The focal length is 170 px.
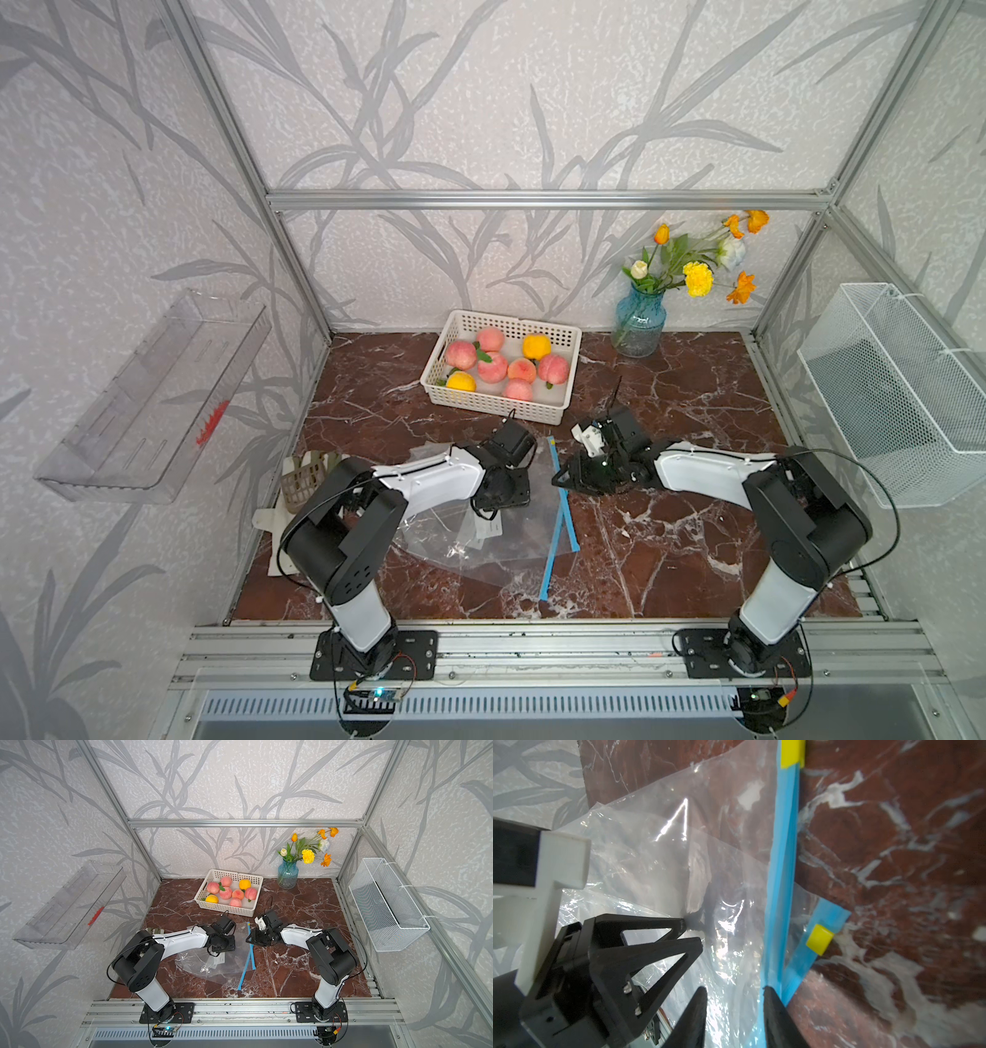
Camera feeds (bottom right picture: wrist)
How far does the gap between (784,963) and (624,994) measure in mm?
109

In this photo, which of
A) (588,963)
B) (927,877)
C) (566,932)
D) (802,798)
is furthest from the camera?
(566,932)

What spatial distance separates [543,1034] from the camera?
0.092 meters

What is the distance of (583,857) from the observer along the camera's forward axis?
0.107m

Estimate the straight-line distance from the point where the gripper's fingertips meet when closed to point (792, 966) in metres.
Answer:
0.042

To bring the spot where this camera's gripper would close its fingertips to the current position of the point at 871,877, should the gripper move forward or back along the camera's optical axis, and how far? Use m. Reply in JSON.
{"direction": "back", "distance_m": 0.018}

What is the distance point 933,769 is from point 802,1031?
141 mm

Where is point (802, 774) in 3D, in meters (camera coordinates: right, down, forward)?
(0.036, -0.058, 0.089)

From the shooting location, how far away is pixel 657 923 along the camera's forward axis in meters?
0.181

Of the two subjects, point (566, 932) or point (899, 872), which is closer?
point (899, 872)

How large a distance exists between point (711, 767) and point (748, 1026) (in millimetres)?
203

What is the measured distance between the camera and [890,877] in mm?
73

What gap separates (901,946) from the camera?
74mm

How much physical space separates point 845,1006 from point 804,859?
7.9 centimetres

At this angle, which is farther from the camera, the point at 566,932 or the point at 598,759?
the point at 598,759

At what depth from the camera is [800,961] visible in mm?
107

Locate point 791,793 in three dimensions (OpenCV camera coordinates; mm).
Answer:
(31, -51, 92)

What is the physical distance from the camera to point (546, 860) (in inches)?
3.88

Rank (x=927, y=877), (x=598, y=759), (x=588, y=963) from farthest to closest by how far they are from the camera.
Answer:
(x=598, y=759) > (x=588, y=963) > (x=927, y=877)

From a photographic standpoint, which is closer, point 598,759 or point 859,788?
point 859,788

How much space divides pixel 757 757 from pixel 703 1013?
135mm

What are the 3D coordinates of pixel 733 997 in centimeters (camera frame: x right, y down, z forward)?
(0.0, 8.9, 16.3)

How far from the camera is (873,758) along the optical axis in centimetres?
7.0

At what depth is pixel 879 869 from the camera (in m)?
0.075

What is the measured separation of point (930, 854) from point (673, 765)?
193 millimetres

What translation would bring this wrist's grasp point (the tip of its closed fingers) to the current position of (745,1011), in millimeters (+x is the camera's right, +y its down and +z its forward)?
(10, 46, 59)

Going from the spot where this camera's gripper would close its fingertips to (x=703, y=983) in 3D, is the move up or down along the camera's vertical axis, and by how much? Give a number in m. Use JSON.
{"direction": "down", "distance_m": 0.043}
